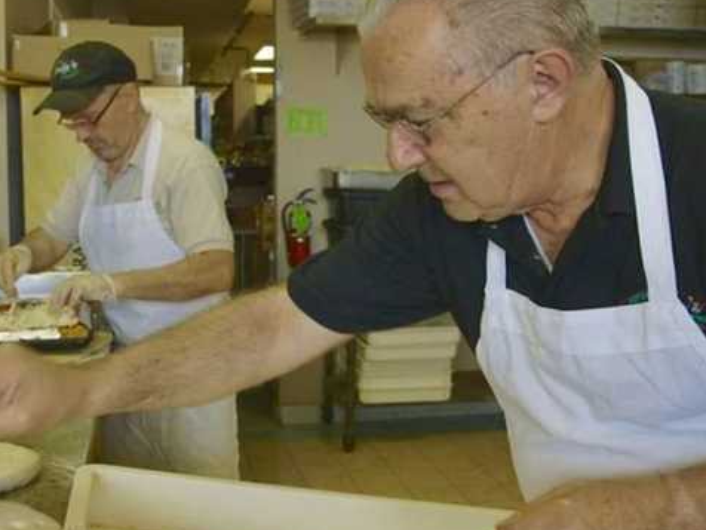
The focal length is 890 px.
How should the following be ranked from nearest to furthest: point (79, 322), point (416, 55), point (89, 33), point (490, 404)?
point (416, 55), point (79, 322), point (89, 33), point (490, 404)

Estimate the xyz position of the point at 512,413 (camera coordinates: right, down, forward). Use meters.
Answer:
(0.24, 0.22, 1.34)

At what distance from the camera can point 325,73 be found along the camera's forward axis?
468cm

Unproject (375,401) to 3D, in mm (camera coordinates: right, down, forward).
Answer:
(113, 667, 4363)

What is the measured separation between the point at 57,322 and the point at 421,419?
274 centimetres

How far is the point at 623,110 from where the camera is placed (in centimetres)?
112

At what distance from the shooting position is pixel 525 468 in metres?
1.33

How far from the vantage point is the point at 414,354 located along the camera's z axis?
433 centimetres

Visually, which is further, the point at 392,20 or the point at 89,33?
the point at 89,33

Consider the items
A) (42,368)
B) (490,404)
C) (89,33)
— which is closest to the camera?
(42,368)

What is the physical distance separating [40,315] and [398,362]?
2214 millimetres

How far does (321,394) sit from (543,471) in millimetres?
3589

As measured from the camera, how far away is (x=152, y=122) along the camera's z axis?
256 centimetres

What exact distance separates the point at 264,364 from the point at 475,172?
52 cm

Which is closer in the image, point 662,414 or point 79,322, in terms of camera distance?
point 662,414

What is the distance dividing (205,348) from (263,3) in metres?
7.03

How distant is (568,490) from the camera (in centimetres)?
90

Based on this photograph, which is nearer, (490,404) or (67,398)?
(67,398)

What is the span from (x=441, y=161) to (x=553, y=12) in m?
0.22

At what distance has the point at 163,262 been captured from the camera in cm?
254

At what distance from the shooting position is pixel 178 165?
8.10ft

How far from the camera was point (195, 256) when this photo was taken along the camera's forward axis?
238 cm

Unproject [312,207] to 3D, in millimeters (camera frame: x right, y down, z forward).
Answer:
(-218, -309, 4734)
